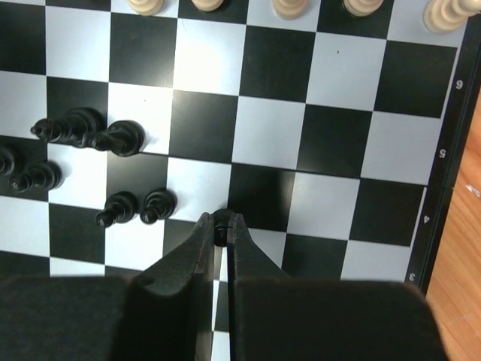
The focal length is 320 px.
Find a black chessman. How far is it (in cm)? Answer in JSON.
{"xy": [121, 204], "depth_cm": 15.8}
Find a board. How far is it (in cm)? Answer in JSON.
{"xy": [302, 114], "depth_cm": 15.1}
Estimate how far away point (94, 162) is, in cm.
16.3
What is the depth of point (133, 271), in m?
0.174
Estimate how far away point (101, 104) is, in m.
0.156
